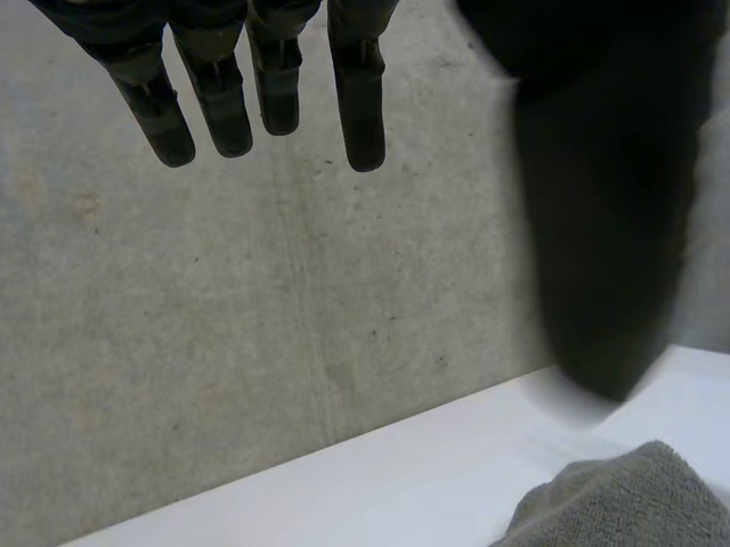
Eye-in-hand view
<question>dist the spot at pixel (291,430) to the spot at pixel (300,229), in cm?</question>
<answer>29.8 cm</answer>
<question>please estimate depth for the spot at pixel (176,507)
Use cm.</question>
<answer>59.0 cm</answer>
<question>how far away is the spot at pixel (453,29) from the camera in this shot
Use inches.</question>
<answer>29.4 in</answer>
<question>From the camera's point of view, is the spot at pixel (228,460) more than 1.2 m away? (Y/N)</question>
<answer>N</answer>
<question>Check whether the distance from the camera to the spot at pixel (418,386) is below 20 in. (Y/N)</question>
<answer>N</answer>
